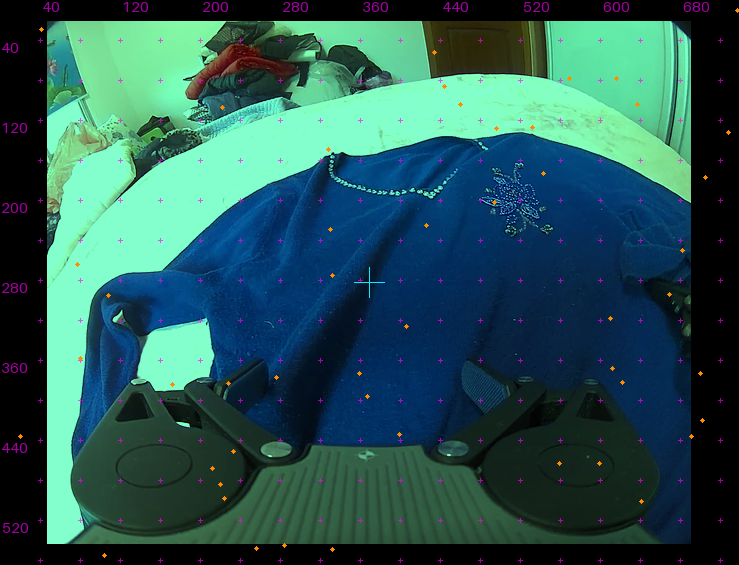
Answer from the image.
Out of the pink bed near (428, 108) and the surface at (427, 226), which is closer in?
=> The surface at (427, 226), I think.
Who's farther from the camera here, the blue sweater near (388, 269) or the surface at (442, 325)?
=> It would be the blue sweater near (388, 269).
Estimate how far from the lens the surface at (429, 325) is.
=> I'd say 17.6 cm.
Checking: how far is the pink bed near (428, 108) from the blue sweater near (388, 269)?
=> Just about 40.9 cm.
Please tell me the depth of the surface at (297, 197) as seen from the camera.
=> Somewhere near 29.7 cm.
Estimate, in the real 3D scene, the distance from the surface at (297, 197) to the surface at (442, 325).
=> 20.5 cm
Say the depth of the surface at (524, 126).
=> Around 35.6 cm.
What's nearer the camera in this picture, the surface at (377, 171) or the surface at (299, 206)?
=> Pretty sure it's the surface at (299, 206).
